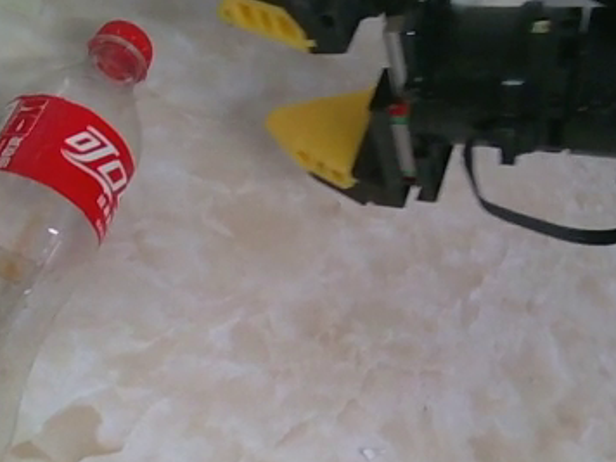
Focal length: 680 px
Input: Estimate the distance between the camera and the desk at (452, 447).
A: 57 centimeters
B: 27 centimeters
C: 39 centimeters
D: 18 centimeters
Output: C
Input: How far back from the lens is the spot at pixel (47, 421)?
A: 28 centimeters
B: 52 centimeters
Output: A
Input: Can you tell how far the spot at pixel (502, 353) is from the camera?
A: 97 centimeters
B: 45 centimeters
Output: B
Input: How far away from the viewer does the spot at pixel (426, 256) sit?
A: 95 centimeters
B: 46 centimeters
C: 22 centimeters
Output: B
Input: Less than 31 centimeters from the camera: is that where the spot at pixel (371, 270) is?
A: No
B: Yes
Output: A
